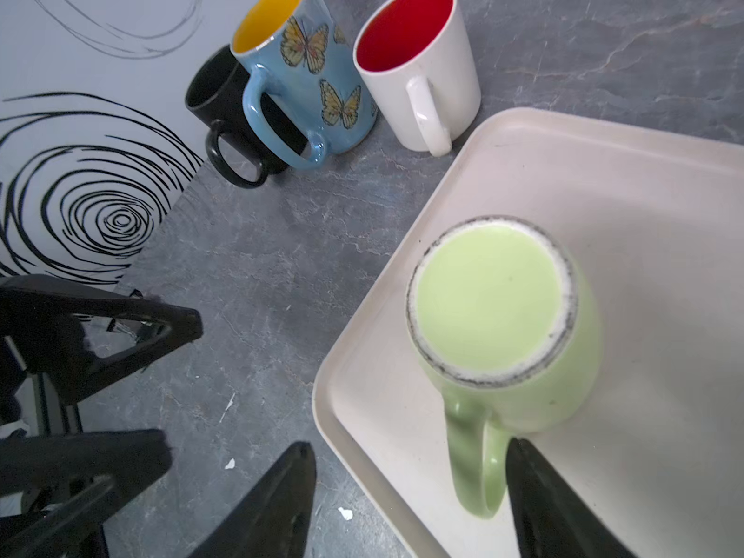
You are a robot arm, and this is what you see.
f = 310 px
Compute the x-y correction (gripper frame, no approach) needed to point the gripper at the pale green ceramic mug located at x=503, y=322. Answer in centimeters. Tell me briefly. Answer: Shift 3.0 cm right and 3.1 cm up.
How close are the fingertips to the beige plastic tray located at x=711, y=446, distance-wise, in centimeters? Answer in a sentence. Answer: Distance from the claw tips to the beige plastic tray is estimated at 14.8 cm.
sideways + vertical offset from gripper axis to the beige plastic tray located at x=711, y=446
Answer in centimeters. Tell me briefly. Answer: Go 13.8 cm right and 4.1 cm down.
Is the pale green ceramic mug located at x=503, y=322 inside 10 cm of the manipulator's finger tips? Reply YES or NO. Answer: YES
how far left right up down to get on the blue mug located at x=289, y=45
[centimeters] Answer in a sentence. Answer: The alignment correction needed for the blue mug located at x=289, y=45 in the gripper frame is 9.4 cm left and 13.0 cm up.
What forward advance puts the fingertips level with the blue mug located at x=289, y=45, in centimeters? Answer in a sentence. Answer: The fingertips would draw level with the blue mug located at x=289, y=45 after a forward move of 22.6 cm.
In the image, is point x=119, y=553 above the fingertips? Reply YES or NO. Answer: NO.
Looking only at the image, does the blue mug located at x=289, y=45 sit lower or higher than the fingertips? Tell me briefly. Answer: In the image, the blue mug located at x=289, y=45 appears higher than the fingertips.
